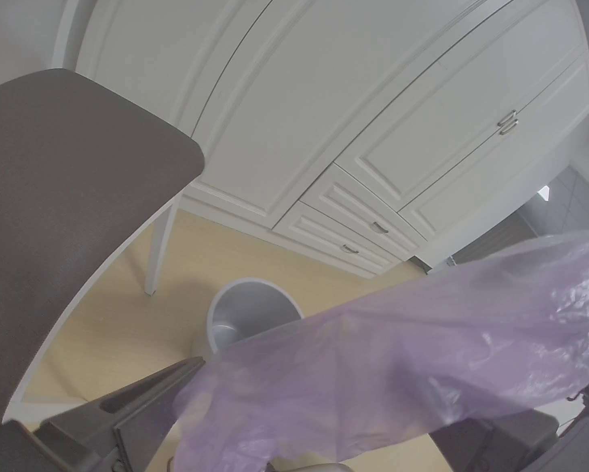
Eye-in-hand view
**Question:** In this picture, how far from the camera is the surface at (176, 149)? (in millimeters)
**Answer:** 236mm

**Question:** Find the depth of the surface at (428, 254). (in millimeters)
**Answer:** 2150mm

**Question:** Estimate the distance from the camera to the surface at (210, 147). (in millimeters)
**Answer:** 571mm

**Question:** Let me check the distance from the surface at (176, 149) to the surface at (368, 231). (in millimeters)
**Answer:** 833mm

**Question:** Depth of the surface at (368, 231) from the viewer? (in millimeters)
**Answer:** 913mm

**Question:** quick q: the surface at (244, 237) farther from cam than the surface at (143, 271)?
**Answer:** yes

**Question:** Check whether the distance from the camera to the surface at (318, 113) exceeds 900mm.
**Answer:** no

